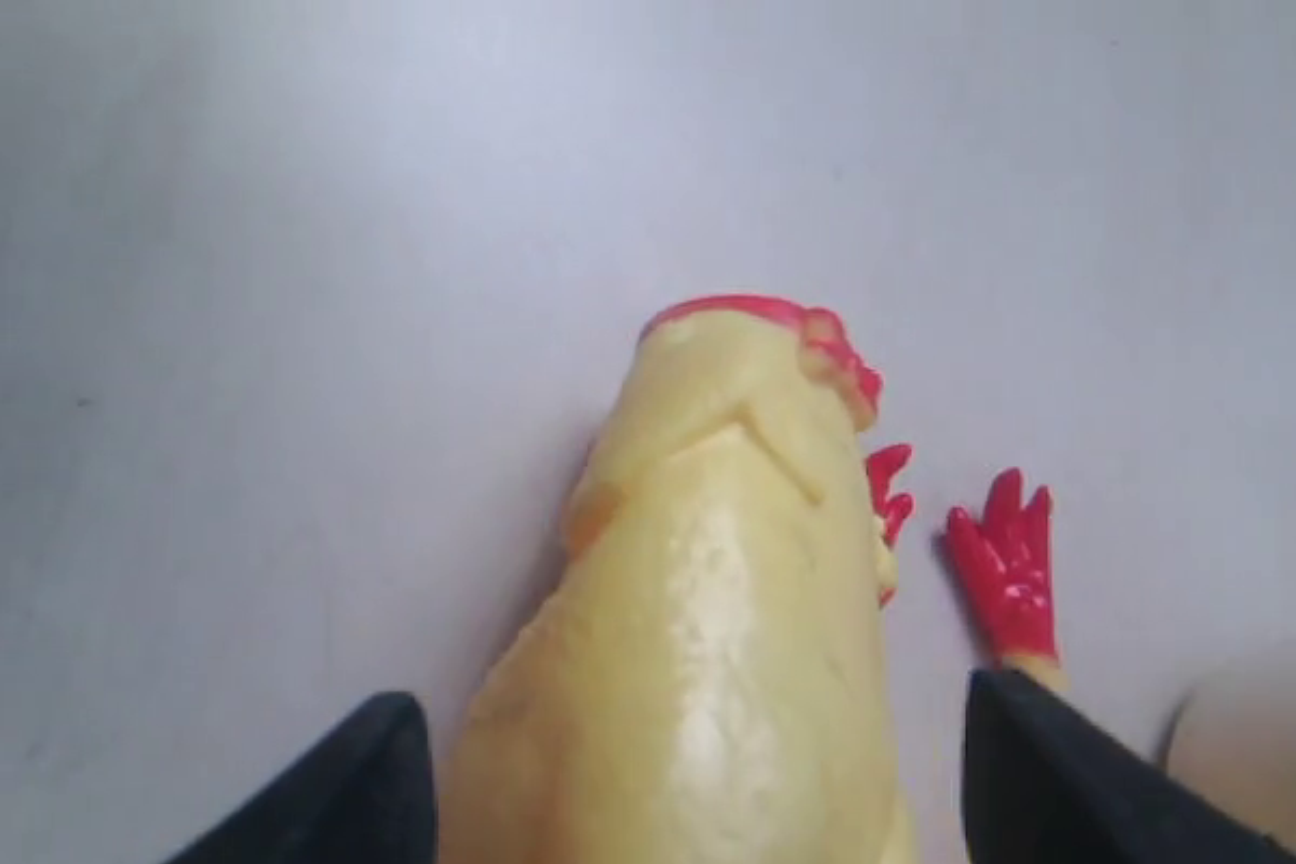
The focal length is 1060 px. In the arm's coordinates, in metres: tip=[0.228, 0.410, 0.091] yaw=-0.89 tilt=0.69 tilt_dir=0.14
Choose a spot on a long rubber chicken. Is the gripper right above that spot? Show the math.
Long rubber chicken: at (716, 694)
Where the gripper would land: (696, 771)
Offset right in the image ≈ 0.004 m
Offset up in the image ≈ 0.008 m
Image right, in the arm's axes = (cos(yaw), sin(yaw)) = (cos(-0.89), sin(-0.89)) = (0.629, -0.777)
Image up, in the arm's axes = (-sin(yaw), cos(yaw)) = (0.777, 0.629)
Move = offset right × image right + offset up × image up = 0.004 × (0.629, -0.777) + 0.008 × (0.777, 0.629) = (0.009, 0.002) m
Goal = tip + move = (0.228, 0.410) + (0.009, 0.002) = (0.237, 0.412) m
Length of the move = √(0.009² + 0.002²) = 0.009 m
Lined up (within 0.02 m)? 0.009 < 0.02, so yes
